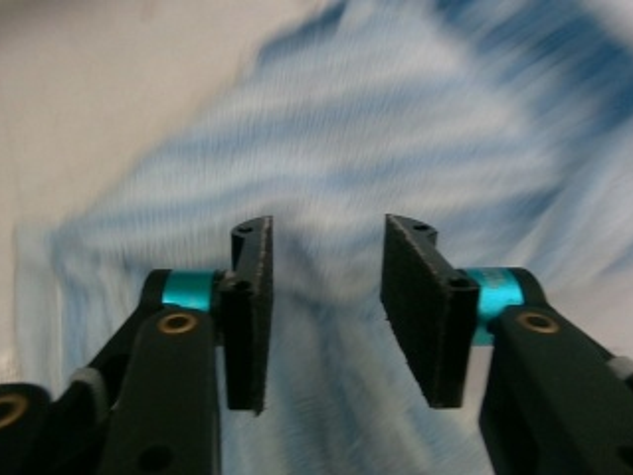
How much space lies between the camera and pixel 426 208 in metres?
0.149

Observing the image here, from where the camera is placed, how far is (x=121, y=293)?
0.490 ft

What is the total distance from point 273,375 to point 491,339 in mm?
71

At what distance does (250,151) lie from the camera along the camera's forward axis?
175 millimetres

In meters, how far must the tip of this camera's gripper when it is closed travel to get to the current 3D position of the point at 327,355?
0.033

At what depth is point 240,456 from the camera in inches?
4.62

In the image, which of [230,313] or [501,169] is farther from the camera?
[501,169]

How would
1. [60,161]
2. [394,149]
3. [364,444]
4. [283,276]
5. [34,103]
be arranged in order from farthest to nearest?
[34,103], [60,161], [394,149], [283,276], [364,444]

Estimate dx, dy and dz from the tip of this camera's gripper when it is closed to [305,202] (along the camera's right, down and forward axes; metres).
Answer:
(-0.005, -0.019, 0.045)

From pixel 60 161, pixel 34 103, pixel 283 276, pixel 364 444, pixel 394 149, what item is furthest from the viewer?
pixel 34 103

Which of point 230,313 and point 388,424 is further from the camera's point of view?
point 388,424

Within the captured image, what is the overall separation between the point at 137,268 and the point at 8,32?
0.222 meters

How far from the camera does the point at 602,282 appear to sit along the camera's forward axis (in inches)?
5.08

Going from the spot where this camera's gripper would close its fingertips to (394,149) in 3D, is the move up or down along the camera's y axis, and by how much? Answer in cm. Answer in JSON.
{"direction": "up", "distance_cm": 4.0}

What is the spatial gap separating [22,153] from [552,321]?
0.227 meters

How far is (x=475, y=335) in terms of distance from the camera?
7.6 centimetres

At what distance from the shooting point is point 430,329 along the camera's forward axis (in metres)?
0.079

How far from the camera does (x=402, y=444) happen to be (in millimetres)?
114

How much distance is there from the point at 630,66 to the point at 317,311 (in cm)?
14.9

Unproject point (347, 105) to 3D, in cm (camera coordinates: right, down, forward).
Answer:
(1.2, -5.5, 18.0)

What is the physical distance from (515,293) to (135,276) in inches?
4.92

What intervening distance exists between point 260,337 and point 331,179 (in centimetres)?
9.5

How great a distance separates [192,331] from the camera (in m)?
0.065

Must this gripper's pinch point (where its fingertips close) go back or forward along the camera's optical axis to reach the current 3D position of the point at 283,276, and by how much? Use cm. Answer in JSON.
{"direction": "forward", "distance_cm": 3.1}

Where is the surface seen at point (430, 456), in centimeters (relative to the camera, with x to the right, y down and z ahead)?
(2.9, 5.6, 11.2)

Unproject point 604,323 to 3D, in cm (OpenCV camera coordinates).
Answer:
(7.8, 2.4, 12.3)

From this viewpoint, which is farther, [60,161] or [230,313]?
[60,161]
